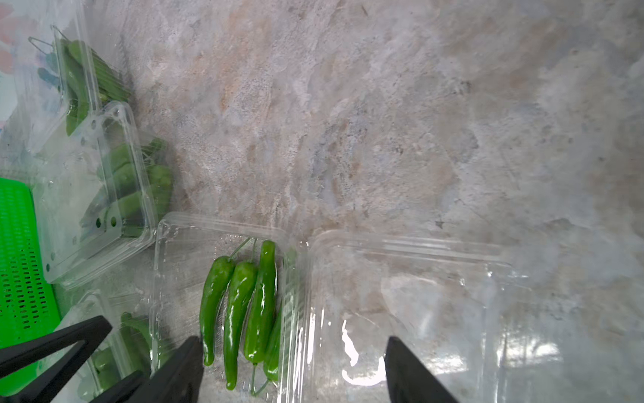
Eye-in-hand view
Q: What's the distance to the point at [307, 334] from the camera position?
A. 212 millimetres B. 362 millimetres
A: A
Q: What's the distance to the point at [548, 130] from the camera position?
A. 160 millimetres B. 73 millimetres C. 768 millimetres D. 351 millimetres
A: A
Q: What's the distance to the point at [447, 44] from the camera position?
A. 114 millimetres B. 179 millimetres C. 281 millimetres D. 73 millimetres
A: B
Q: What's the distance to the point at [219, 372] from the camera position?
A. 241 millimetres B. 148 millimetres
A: A
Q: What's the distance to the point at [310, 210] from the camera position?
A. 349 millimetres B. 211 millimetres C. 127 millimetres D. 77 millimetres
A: B
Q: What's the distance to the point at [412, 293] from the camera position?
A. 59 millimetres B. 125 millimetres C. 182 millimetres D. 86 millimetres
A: C
